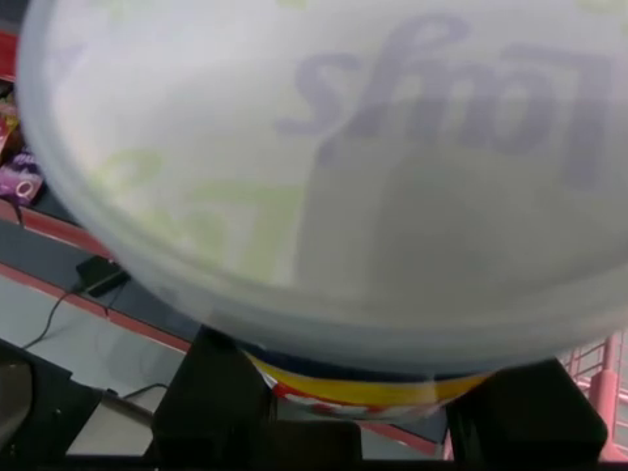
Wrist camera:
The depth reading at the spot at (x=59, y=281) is 115 cm.
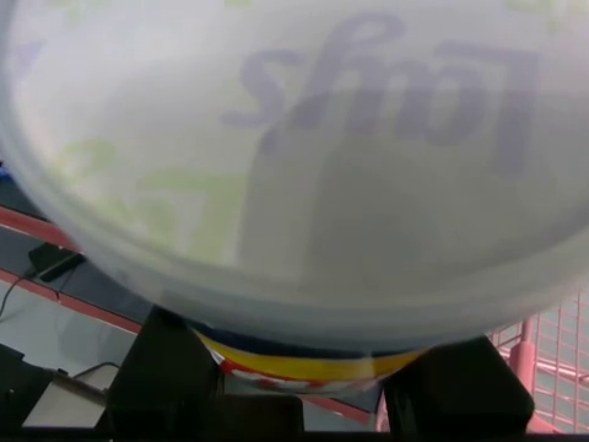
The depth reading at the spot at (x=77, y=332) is 109 cm.
